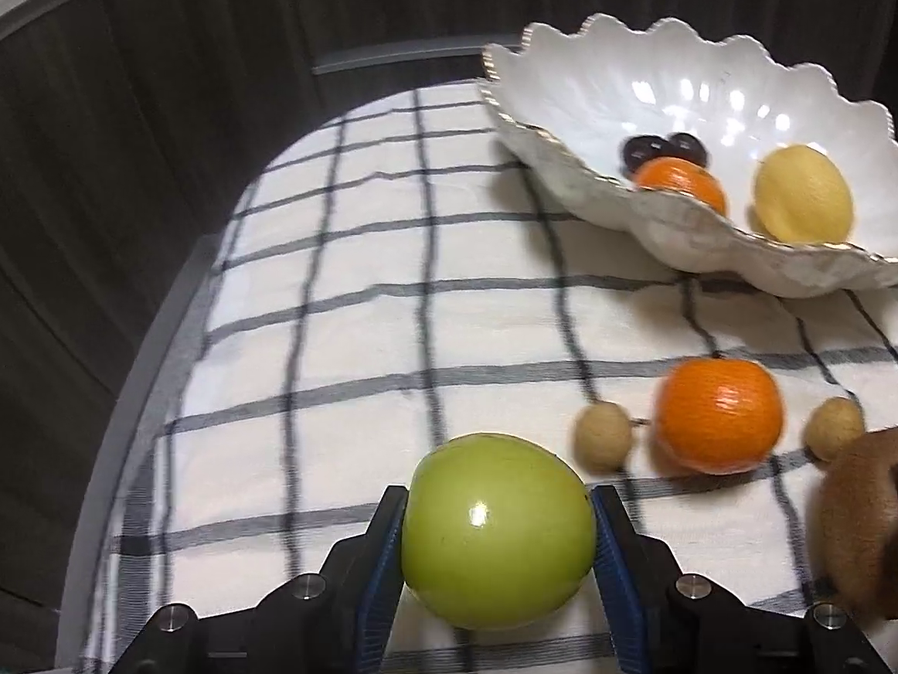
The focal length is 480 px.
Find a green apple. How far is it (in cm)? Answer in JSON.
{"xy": [498, 526], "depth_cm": 8.9}
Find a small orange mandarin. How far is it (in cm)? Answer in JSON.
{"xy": [717, 422], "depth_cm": 13.2}
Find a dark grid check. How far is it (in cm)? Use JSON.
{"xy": [408, 296], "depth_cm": 21.2}
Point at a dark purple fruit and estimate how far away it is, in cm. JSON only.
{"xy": [640, 149], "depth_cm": 23.4}
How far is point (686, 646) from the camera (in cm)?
6.4
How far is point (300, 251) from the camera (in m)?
0.236
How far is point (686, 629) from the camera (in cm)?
6.7
